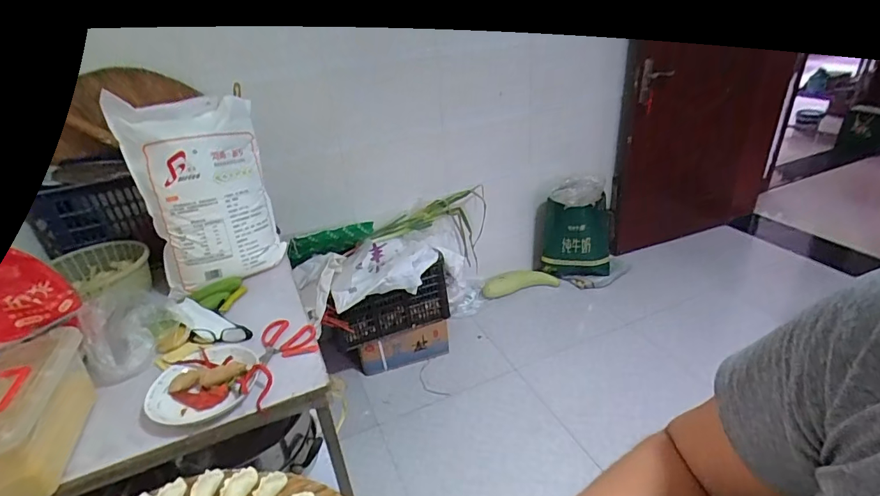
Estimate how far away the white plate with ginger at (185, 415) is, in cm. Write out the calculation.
Edges: (144, 413), (258, 360)
Actual size ≈ 24.2 cm
Size in the image = √((258 - 144)² + (413 - 360)²) = 126 px
Focal length ≈ 450 px
Depth = focal length × actual size / size in the image = 450 × 24.2 / 126 = 86.4 cm
